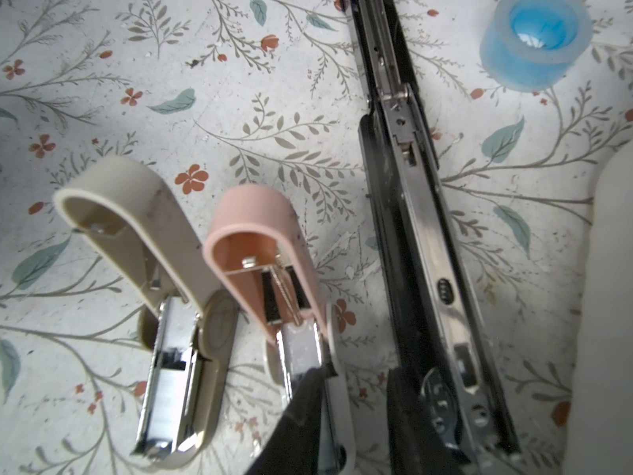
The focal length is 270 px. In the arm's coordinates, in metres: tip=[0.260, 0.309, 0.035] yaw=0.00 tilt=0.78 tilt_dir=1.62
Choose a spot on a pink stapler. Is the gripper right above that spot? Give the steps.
Pink stapler: at (253, 230)
Spot straight below the gripper: (355, 370)
Offset right in the image ≈ -0.021 m
Offset up in the image ≈ 0.038 m
Image right, in the arm's axes = (cos(yaw), sin(yaw)) = (cos(0.00), sin(0.00)) = (1.000, 0.000)
Image up, in the arm's axes = (-sin(yaw), cos(yaw)) = (0.000, 1.000)
Move = offset right * image right + offset up * image up = -0.021 * (1.000, 0.000) + 0.038 * (0.000, 1.000) = (-0.021, 0.038) m
Target = tip + move = (0.260, 0.309) + (-0.021, 0.038) = (0.239, 0.347) m
Length of the move = sqrt((-0.021)^2 + 0.038^2) = 0.043 m
Lined up (within 0.02 m)? 0.043 >= 0.02, so no
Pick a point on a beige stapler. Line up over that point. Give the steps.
Beige stapler: at (129, 205)
Spot straight below the gripper: (355, 370)
Offset right in the image ≈ -0.056 m
Offset up in the image ≈ 0.046 m
Image right, in the arm's axes = (cos(yaw), sin(yaw)) = (cos(0.00), sin(0.00)) = (1.000, 0.000)
Image up, in the arm's axes = (-sin(yaw), cos(yaw)) = (0.000, 1.000)
Move = offset right * image right + offset up * image up = -0.056 * (1.000, 0.000) + 0.046 * (0.000, 1.000) = (-0.056, 0.046) m
Target = tip + move = (0.260, 0.309) + (-0.056, 0.046) = (0.204, 0.355) m
Length of the move = sqrt((-0.056)^2 + 0.046^2) = 0.072 m
Lined up before moving (within 0.02 m)? 0.072 >= 0.02, so no
